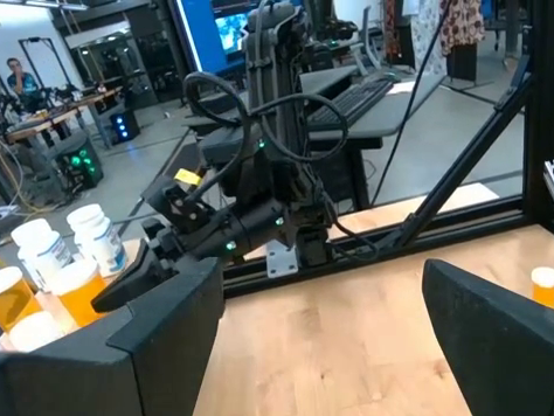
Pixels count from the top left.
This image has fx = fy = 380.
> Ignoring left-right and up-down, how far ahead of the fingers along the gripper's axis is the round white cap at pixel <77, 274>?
Roughly 222 millimetres
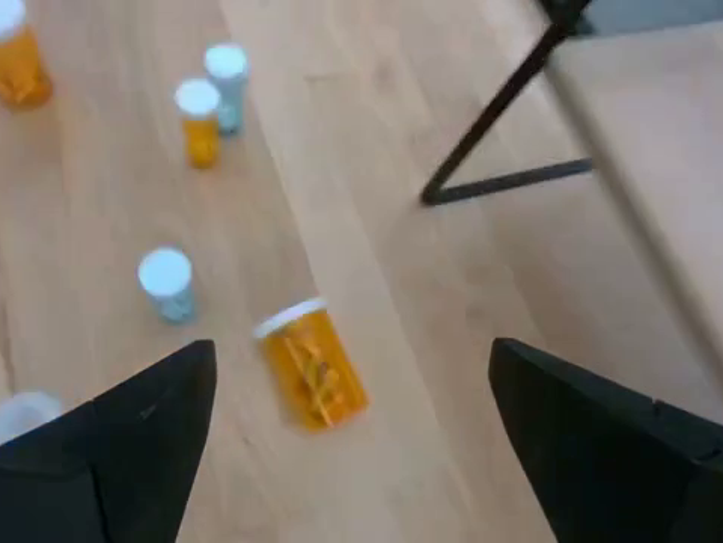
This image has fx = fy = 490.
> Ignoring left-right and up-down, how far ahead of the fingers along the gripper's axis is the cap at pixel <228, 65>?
Roughly 232 millimetres
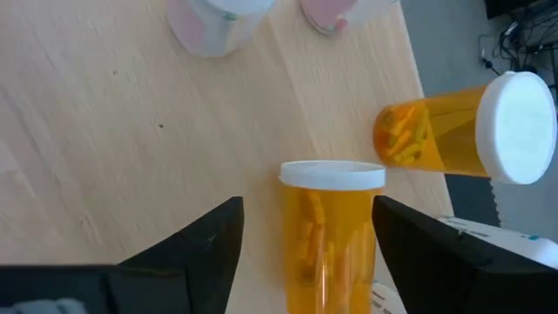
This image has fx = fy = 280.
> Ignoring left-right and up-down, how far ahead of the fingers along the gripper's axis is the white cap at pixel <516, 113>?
Roughly 12 millimetres
